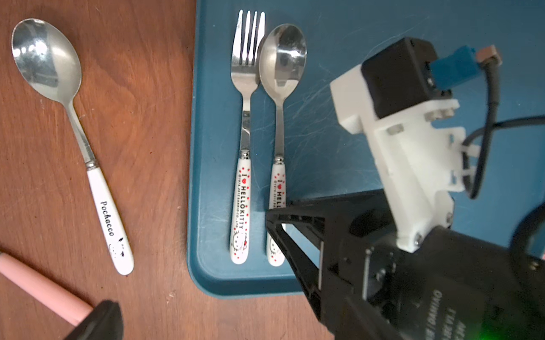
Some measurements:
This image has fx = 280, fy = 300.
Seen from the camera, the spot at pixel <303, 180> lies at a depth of 24.6 centimeters.
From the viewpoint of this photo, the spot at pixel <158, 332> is 24.1 centimeters away.
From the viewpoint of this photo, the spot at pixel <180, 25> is 18.6 centimeters away.
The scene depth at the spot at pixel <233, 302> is 25.8 centimeters.
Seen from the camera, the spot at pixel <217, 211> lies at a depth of 22.8 centimeters.
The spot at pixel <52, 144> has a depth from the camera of 17.8 centimeters.
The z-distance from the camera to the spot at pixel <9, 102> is 16.3 centimeters.
